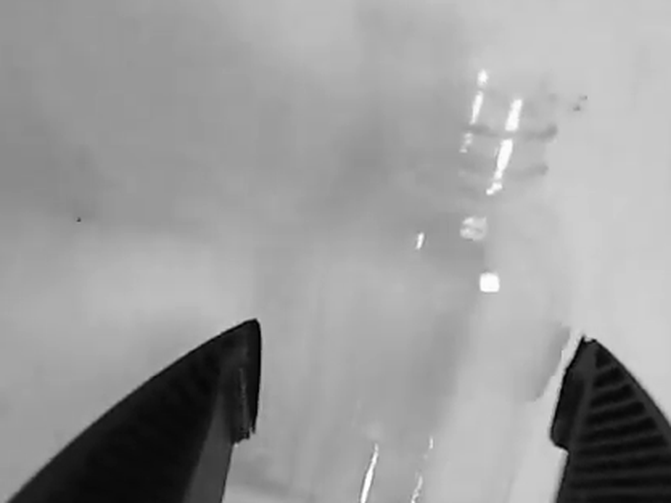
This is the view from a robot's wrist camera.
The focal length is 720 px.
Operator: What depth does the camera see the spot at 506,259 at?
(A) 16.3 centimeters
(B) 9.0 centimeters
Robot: (A)
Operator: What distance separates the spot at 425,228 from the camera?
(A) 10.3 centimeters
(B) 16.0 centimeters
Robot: (B)
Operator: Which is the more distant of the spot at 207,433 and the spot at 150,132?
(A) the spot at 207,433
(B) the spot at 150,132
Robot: (B)
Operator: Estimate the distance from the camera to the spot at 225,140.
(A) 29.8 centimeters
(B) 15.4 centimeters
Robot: (B)
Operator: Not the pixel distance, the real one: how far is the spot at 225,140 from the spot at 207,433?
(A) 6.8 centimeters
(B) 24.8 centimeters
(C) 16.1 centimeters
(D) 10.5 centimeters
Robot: (A)
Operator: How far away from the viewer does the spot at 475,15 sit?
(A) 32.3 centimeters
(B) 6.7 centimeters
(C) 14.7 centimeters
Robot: (C)
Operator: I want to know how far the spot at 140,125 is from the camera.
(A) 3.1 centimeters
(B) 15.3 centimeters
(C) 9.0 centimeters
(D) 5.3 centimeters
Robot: (B)
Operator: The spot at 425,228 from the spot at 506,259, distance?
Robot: 2.0 centimeters
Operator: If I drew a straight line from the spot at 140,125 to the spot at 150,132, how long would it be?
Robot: 0.2 centimeters
